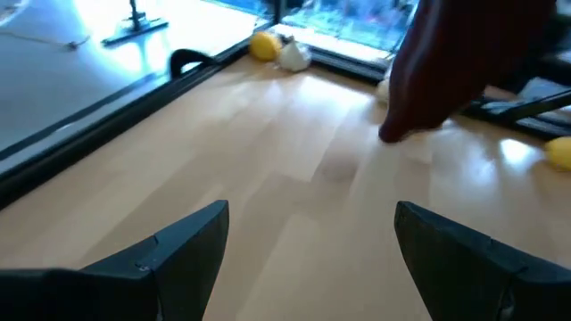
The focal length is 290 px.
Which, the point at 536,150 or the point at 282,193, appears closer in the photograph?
the point at 282,193

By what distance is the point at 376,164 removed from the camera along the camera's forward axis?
388mm

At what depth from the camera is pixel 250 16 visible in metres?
3.30

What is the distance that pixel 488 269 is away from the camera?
63 mm

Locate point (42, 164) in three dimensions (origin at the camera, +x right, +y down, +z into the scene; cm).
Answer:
(-25.1, 0.1, 29.2)

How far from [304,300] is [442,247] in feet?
0.63

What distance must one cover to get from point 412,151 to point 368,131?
2.73 inches

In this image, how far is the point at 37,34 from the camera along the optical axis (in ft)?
7.47

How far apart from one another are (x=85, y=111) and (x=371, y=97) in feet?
5.89

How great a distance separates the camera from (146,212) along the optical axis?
286 mm

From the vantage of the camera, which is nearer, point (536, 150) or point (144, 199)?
point (144, 199)

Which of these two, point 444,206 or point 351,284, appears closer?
point 351,284

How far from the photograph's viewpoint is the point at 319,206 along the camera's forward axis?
1.056ft

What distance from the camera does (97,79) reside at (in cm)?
194.8

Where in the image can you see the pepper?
[455, 61]

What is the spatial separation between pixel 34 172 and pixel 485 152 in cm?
58.2

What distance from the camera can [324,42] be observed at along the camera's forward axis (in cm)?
65.8

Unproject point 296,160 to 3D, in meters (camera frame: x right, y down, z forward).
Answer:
(0.011, -0.003, 0.372)
